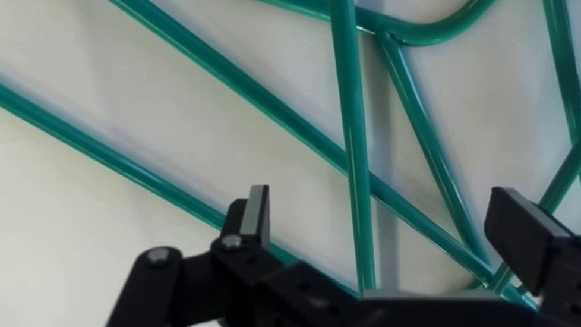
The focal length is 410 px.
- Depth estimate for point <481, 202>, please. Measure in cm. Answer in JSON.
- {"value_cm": 21.0}
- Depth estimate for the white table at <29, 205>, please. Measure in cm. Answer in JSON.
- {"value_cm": 19.4}
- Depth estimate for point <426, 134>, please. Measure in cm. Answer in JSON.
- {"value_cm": 18.5}
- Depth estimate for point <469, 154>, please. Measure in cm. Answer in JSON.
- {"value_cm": 19.6}
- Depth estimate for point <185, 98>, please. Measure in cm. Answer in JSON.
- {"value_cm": 17.4}
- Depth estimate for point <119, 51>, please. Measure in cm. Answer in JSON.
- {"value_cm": 16.3}
